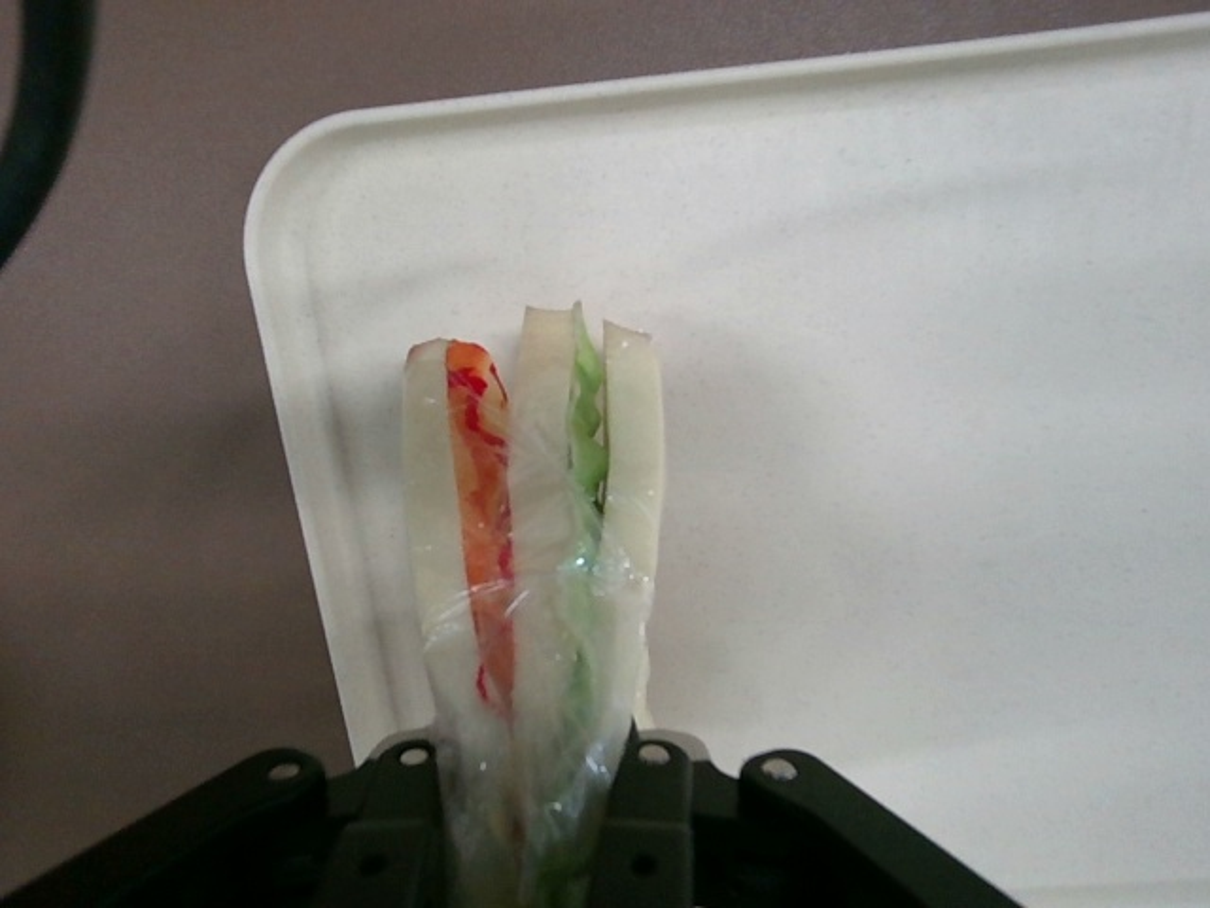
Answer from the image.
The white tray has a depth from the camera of 0.191 meters.
